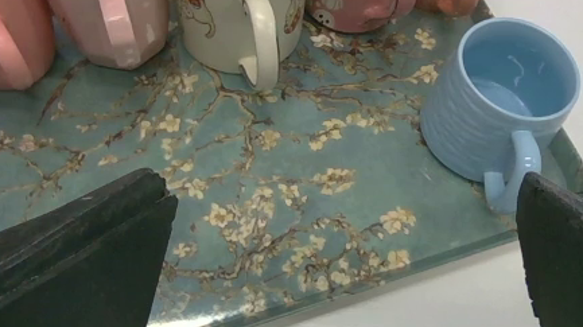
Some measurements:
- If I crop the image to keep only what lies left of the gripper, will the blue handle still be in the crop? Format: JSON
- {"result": "no"}
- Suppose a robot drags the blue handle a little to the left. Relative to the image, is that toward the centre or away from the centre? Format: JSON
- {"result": "toward the centre"}
